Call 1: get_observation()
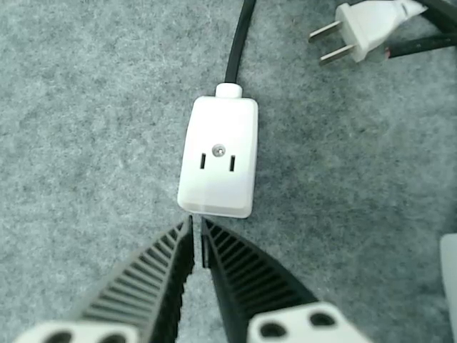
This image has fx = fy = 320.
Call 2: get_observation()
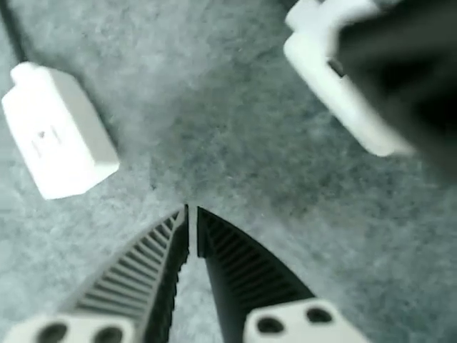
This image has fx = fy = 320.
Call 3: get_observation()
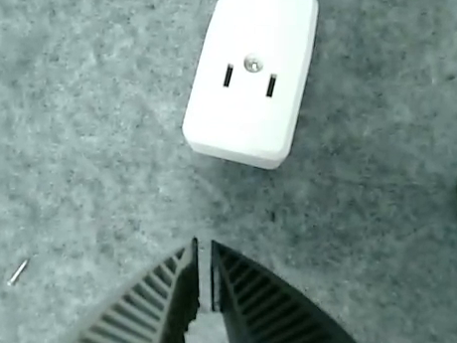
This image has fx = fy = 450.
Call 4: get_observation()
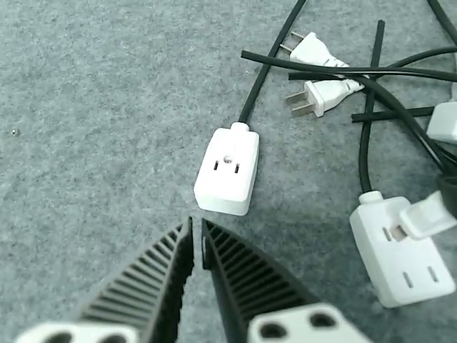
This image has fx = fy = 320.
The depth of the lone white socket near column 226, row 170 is 7.0 inches.
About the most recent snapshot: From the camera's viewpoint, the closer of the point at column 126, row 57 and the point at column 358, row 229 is the point at column 358, row 229.
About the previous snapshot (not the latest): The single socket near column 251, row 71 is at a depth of 4.9 inches.
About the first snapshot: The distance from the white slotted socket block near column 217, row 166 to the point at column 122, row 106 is 2.6 inches.
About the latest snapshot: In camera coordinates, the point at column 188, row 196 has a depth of 7.8 inches.
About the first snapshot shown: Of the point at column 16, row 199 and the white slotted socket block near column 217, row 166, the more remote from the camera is the point at column 16, row 199.
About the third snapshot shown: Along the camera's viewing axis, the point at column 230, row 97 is 4.8 inches out.
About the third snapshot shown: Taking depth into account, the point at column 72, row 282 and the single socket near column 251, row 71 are 3.5 inches apart.
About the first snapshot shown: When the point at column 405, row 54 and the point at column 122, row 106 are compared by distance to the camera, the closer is the point at column 405, row 54.
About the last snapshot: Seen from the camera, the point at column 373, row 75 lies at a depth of 8.0 inches.
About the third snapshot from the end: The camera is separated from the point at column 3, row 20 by 6.0 inches.
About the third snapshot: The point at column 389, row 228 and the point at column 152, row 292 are 3.1 inches apart.
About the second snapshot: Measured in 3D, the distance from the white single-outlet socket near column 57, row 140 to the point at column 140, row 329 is 3.5 inches.
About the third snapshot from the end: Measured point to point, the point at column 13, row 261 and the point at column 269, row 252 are 6.0 inches apart.
